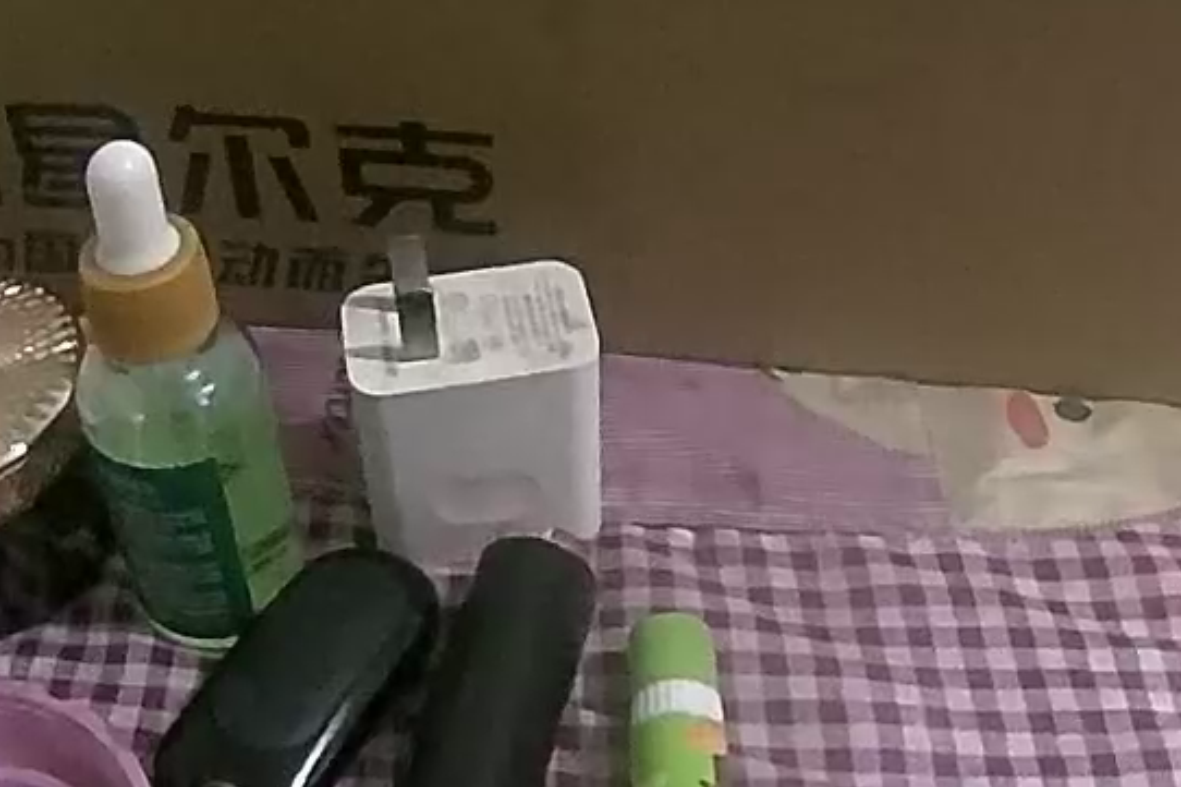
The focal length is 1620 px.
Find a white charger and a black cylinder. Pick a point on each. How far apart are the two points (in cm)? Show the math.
White charger: at (473, 404), depth ≈ 25.2 cm
Black cylinder: at (480, 753), depth ≈ 23.4 cm
Offset across the image ≈ 5.2 cm
Depth offset = 25.2 - 23.4 = 1.8 cm
Distance = sqrt(offset across the image^2 + depth offset^2) = sqrt(5.2^2 + 1.8^2) = 5.5 cm
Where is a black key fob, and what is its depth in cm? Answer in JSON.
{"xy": [306, 687], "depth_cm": 24.4}
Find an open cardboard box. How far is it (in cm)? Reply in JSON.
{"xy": [556, 131], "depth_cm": 28.0}
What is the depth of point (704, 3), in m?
0.260
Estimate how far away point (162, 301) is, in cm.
21.7
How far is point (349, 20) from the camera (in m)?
0.265
